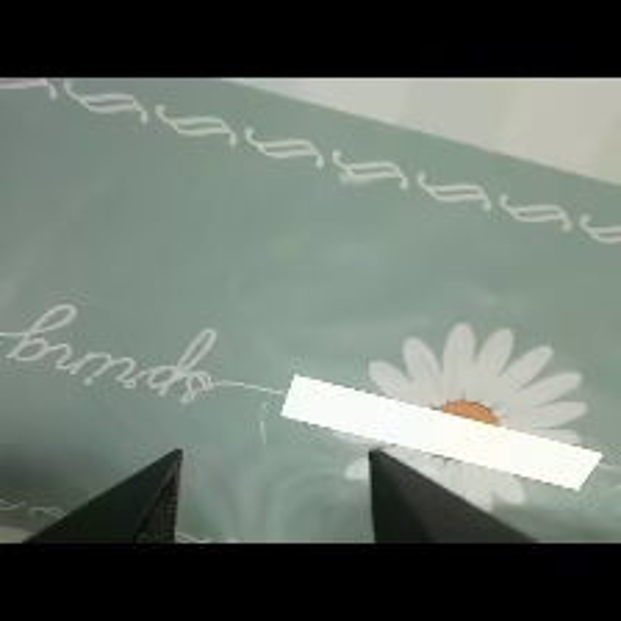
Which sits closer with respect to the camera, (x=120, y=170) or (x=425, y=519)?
(x=425, y=519)

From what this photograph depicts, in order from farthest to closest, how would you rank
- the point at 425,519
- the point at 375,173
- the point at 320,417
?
1. the point at 320,417
2. the point at 375,173
3. the point at 425,519

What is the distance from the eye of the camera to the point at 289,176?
0.255 meters

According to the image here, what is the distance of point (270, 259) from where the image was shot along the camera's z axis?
0.899ft

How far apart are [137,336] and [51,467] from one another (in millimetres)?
99

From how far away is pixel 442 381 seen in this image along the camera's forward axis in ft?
0.998

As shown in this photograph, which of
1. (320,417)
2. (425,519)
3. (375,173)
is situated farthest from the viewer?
(320,417)

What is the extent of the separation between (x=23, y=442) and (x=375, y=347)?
0.188 m

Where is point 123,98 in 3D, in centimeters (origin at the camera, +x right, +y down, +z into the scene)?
(-5.6, -9.4, 24.3)

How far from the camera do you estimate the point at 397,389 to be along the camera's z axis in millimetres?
308

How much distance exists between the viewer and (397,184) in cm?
25.6

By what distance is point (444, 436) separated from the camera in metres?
0.321

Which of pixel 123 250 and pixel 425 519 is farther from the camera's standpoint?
pixel 123 250

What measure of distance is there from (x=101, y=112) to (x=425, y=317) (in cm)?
16.1

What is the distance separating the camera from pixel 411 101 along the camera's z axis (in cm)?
23.9

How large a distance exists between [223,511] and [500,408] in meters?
0.158

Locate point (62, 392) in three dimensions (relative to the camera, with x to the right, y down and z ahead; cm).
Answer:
(-10.3, 2.3, 31.5)

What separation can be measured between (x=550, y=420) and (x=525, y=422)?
0.039 ft

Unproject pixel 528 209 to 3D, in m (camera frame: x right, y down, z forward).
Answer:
(0.105, -0.056, 0.259)

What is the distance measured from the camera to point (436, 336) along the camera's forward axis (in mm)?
291

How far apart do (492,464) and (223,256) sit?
0.177 meters

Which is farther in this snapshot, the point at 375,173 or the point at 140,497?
the point at 375,173

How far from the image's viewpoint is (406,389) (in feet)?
1.009
